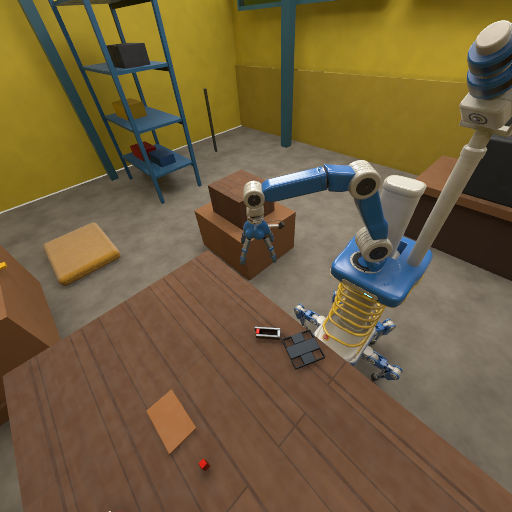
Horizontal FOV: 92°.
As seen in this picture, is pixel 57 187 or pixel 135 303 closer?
pixel 135 303

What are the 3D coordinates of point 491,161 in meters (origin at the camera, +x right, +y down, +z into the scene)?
(1.748, -0.701, 1.832)

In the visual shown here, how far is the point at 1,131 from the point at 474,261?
5.646 m

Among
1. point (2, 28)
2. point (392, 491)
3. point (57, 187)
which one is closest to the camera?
point (392, 491)

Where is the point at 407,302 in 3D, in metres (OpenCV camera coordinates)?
(1.260, 0.387, 2.052)

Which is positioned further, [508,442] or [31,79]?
[31,79]

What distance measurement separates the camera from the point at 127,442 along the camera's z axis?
87.6 centimetres

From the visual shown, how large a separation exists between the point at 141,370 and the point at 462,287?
2512 millimetres

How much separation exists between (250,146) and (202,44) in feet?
6.096

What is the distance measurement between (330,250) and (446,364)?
1.292 metres

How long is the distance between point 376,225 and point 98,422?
1.261m

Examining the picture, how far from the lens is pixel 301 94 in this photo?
4.179 m

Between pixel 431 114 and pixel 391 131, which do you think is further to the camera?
pixel 391 131

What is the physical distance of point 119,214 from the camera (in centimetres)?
331.2

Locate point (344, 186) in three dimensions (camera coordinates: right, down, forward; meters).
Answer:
(0.280, -0.220, 0.780)

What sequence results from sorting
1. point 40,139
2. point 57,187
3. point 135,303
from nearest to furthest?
point 135,303
point 40,139
point 57,187

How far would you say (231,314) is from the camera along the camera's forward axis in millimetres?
1223

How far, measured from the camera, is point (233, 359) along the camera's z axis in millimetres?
1062

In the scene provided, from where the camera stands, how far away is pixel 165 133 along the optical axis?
461.5 centimetres

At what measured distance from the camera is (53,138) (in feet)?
11.752

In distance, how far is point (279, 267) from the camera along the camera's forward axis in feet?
7.972

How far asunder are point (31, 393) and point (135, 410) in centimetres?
46.9

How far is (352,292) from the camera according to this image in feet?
4.377
